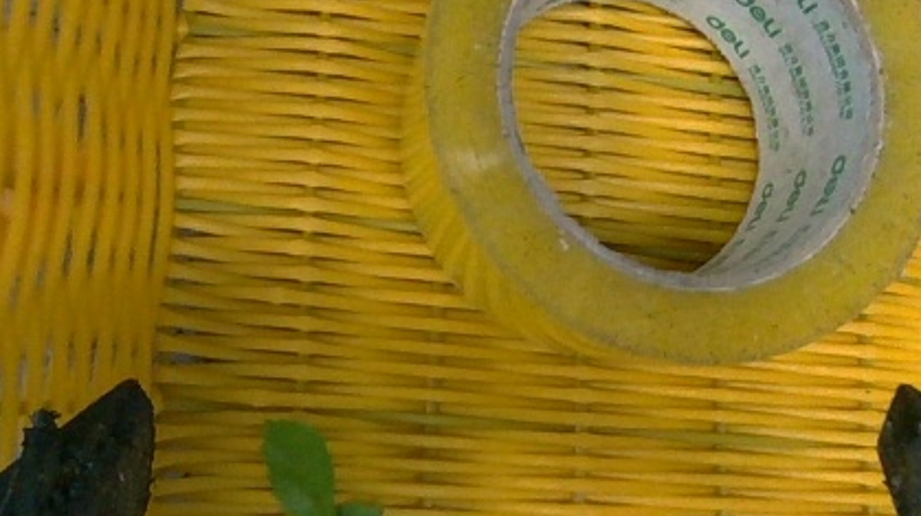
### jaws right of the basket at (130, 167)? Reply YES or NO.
YES

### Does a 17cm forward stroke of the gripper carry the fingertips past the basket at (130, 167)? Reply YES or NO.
YES

